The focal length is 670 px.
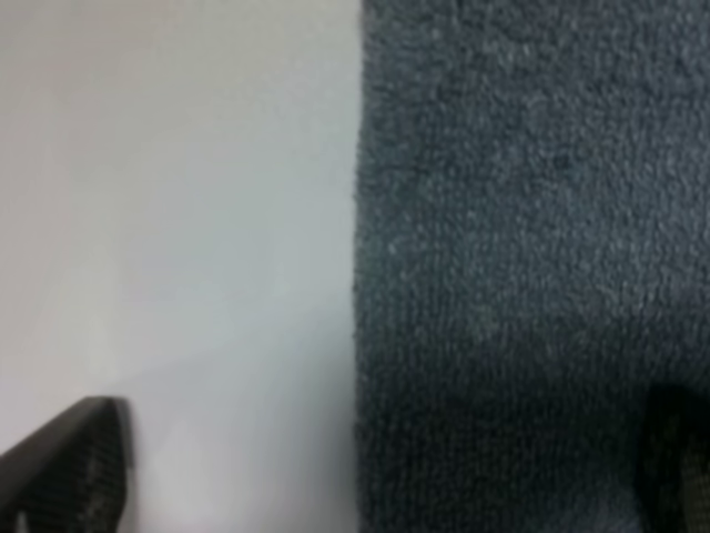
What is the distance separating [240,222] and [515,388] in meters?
0.053

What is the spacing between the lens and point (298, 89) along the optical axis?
4.07 inches

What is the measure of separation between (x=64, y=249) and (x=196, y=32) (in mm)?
42

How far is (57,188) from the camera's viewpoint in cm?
11.0

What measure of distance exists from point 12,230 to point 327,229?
0.052 m

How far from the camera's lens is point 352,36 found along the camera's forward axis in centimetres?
10.1

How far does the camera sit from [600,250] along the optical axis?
0.345 ft

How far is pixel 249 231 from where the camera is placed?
11.1 cm

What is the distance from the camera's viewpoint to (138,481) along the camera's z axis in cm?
12.6

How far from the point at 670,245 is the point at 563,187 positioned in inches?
0.75

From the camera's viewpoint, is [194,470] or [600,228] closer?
[600,228]

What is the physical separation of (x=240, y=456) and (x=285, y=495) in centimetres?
1.1

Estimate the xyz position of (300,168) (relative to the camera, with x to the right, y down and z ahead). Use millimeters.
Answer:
(-9, -16, 107)

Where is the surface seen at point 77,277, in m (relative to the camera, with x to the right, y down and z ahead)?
(-0.047, 0.002, 0.114)

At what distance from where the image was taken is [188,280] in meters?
0.114

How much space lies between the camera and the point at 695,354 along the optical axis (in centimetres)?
10.9

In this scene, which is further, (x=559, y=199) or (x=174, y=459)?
(x=174, y=459)

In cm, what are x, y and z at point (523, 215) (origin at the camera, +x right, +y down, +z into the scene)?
(2.6, -0.8, 10.5)

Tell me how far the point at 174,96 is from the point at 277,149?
17 mm

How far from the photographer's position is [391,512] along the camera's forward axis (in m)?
0.120
